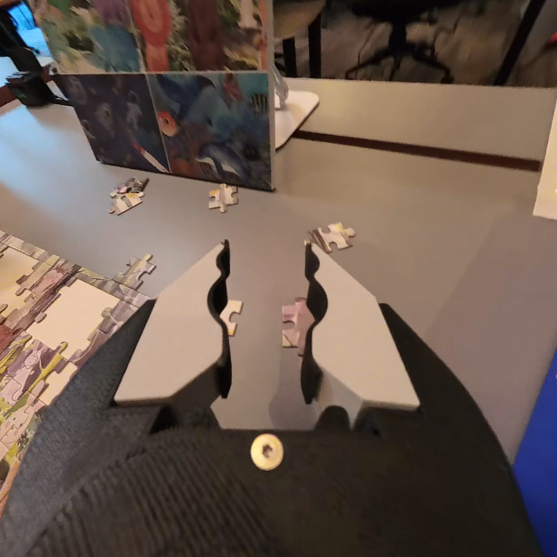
Q: Need to know how much deeper the surface at (441,14) is than the surface at (101,412).
A: 76.9 in more distance.
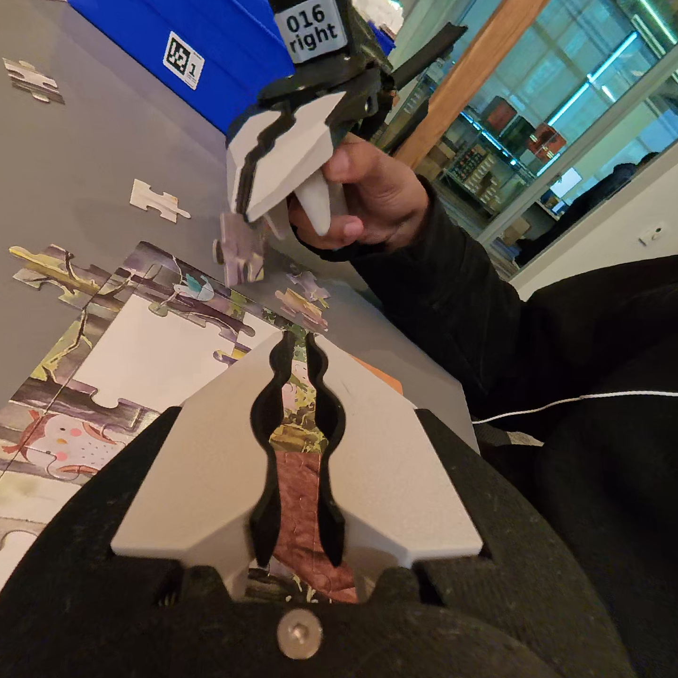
Q: Need to know how much deeper the surface at (550,259) is than the surface at (437,539).
A: 114.5 in more distance.
